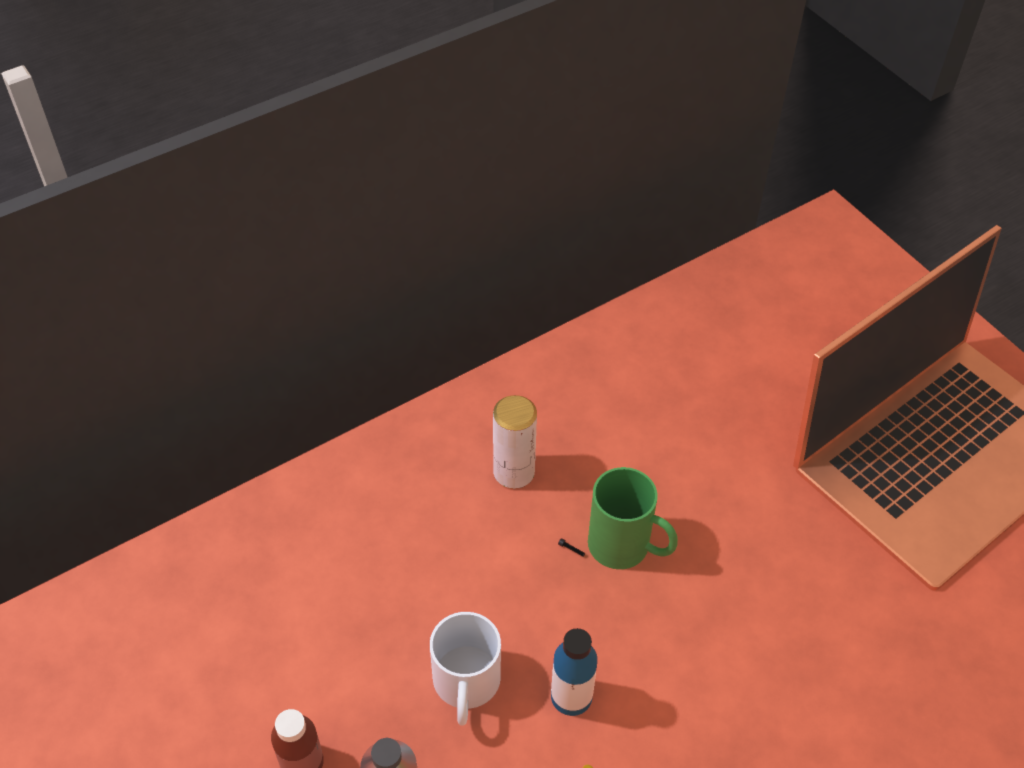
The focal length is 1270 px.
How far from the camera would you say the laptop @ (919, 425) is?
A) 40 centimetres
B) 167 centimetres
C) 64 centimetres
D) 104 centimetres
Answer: B)
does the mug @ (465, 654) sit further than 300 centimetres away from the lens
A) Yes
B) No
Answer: B)
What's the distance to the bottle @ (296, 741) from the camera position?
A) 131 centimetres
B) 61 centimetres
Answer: A)
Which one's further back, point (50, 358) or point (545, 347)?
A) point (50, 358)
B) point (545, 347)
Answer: B)
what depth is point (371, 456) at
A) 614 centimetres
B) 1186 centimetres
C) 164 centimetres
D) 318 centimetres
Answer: C)
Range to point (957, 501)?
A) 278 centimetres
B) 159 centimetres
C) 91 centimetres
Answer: B)
